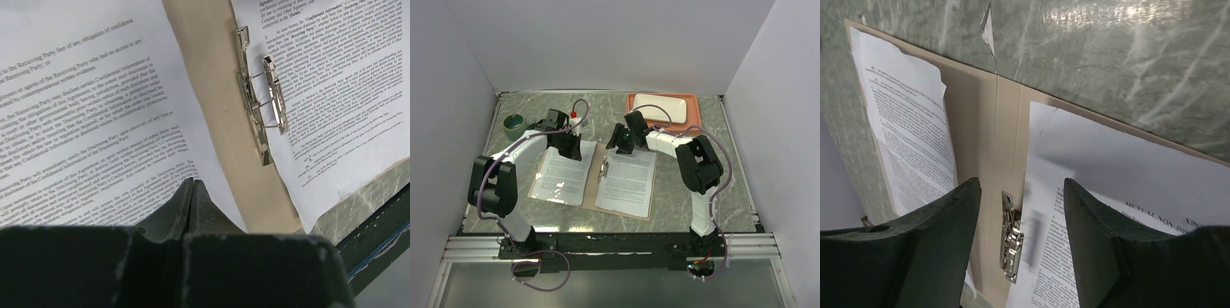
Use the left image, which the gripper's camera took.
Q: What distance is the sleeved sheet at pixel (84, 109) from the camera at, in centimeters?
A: The depth is 18.3cm.
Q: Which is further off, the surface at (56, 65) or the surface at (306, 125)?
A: The surface at (306, 125), by depth.
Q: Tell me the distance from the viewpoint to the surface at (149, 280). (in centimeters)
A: Maybe 4.8cm.
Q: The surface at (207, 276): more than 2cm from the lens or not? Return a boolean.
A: true
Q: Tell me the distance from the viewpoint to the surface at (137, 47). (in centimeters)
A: Estimated at 18.2cm.
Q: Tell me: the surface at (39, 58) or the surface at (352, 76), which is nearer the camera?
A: Pretty sure it's the surface at (39, 58).
